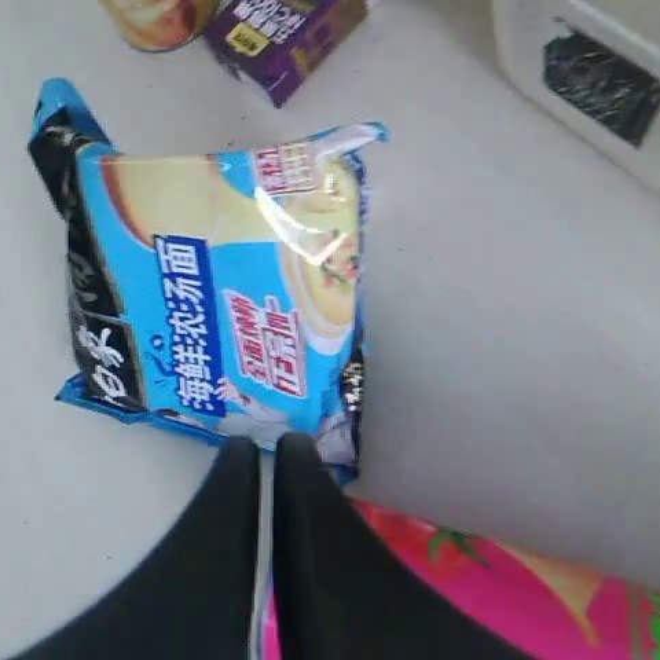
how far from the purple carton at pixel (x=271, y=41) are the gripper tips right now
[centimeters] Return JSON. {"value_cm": 28.2}
